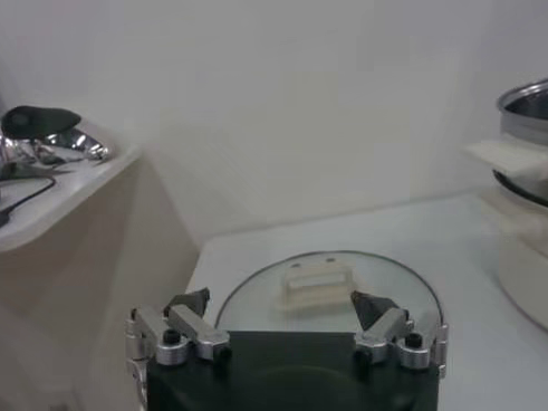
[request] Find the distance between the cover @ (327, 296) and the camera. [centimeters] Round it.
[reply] 45 cm.
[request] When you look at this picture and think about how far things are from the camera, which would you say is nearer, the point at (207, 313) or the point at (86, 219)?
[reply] The point at (207, 313).
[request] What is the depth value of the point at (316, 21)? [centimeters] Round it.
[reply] 58 cm.
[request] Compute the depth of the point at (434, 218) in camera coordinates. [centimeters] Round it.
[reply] 62 cm.
